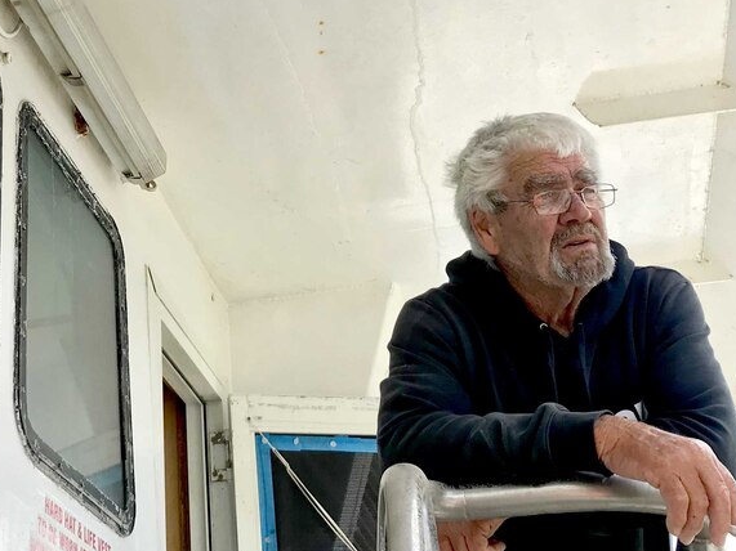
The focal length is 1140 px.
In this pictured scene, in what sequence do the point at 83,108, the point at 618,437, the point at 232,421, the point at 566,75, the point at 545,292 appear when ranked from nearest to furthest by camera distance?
the point at 618,437
the point at 545,292
the point at 83,108
the point at 566,75
the point at 232,421

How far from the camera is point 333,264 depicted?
12.4 feet

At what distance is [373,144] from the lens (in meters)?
3.18

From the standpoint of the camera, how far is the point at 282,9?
266 centimetres

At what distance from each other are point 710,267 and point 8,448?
2615 mm

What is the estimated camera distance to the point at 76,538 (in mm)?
2141

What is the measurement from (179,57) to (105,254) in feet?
1.69

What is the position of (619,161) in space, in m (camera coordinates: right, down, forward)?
(0.74, -0.34, 3.35)

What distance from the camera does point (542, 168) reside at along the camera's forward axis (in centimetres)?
171

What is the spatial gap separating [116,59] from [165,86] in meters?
0.16

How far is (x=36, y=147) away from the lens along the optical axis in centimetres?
230

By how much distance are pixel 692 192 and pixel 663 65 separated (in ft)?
2.16

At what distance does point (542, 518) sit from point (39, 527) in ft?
3.30

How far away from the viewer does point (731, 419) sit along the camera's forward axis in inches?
52.6

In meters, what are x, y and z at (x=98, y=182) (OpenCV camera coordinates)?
(-0.64, -0.22, 2.70)

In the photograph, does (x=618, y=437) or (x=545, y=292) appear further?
(x=545, y=292)

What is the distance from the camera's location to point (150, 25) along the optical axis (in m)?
2.64

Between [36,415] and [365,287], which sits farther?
[365,287]

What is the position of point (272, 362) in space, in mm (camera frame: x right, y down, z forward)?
(-323, 295, 3854)

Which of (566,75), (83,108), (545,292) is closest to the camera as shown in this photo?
(545,292)

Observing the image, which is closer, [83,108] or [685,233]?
[83,108]

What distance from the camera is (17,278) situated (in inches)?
79.8

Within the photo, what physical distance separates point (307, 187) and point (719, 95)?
3.86 ft
